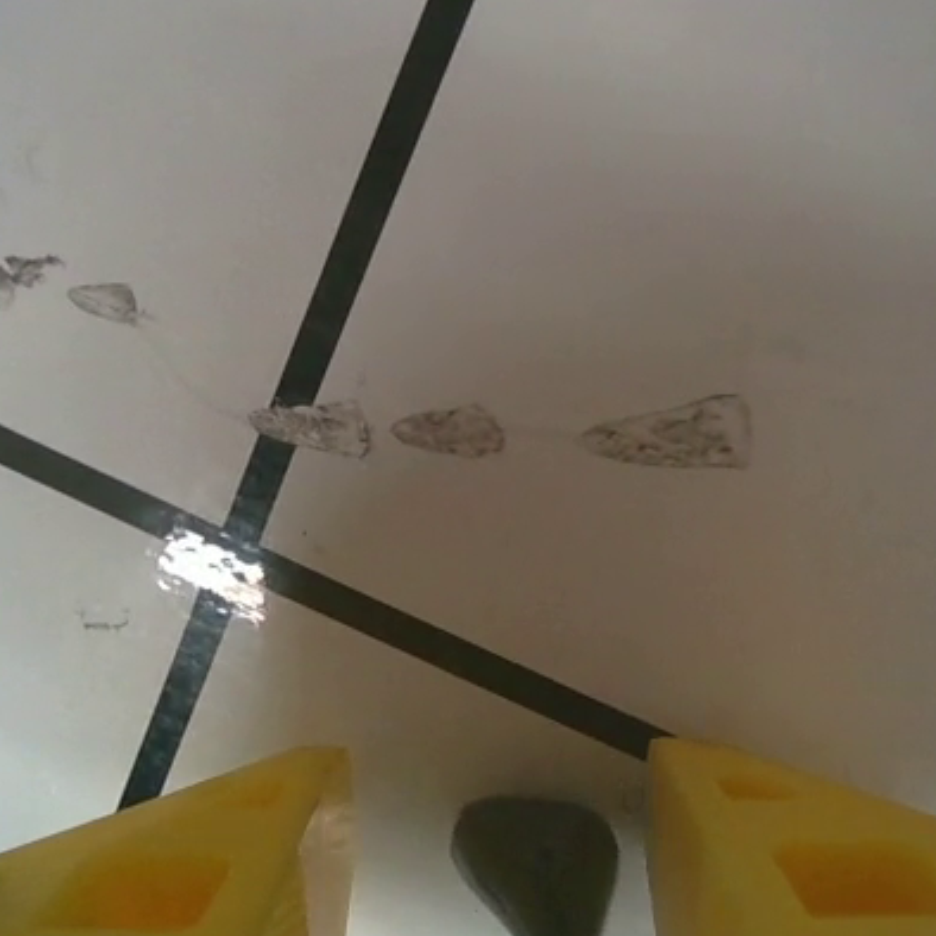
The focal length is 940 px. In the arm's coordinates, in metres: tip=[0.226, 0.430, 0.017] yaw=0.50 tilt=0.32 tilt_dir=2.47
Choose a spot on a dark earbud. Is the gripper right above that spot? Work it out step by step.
Dark earbud: pixel (538, 875)
Where the gripper would land: (501, 773)
Gap right in the picture ≈ 0.004 m
Gap up in the picture ≈ -0.008 m
Picture right, in the arm's axes = (cos(yaw), sin(yaw)) = (cos(0.50), sin(0.50)) = (0.878, 0.479)
Picture up, in the arm's axes = (-sin(yaw), cos(yaw)) = (-0.479, 0.878)
Move = gap right * picture right + gap up * picture up = 0.004 * (0.878, 0.479) + (-0.008) * (-0.479, 0.878) = (0.007, -0.005) m
New position = tip + move = (0.226, 0.430) + (0.007, -0.005) = (0.233, 0.425) m
Length of the move = sqrt(0.007^2 + (-0.005)^2) = 0.009 m
Lined up (within 0.02 m)? 0.009 < 0.02, so yes
